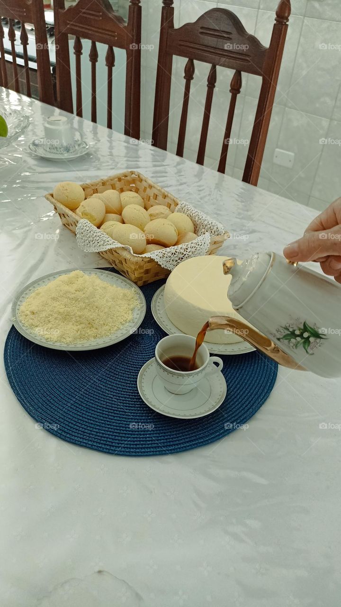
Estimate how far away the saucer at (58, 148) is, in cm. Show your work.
Edge pixels: (28, 148), (88, 150)
Real size ≈ 16.3 cm
Size in pixels = √((88 − 28)² + (150 − 148)²) = 60 px
Focal length ≈ 470 px
Distance from the camera = focal length × real size / size in pixels = 470 × 16.3 / 60 = 127.7 cm
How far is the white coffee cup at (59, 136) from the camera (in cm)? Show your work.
Edge pixels: (58, 115), (58, 153)
Real size ≈ 10.2 cm
Size in pixels = 153 − 115 = 38 px
Distance from the camera = focal length × real size / size in pixels = 470 × 10.2 / 38 = 126.2 cm
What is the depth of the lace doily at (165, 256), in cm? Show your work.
Edge pixels: (83, 251), (222, 226)
Real size ≈ 25.1 cm
Size in pixels = √((222 − 83)² + (251 − 226)²) = 141 px
Distance from the camera = focal length × real size / size in pixels = 470 × 25.1 / 141 = 83.7 cm
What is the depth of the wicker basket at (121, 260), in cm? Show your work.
Edge pixels: (45, 195), (227, 237)
Real size ≈ 37.5 cm
Size in pixels = √((227 − 45)² + (237 − 195)²) = 187 px
Distance from the camera = focal length × real size / size in pixels = 470 × 37.5 / 187 = 94.3 cm
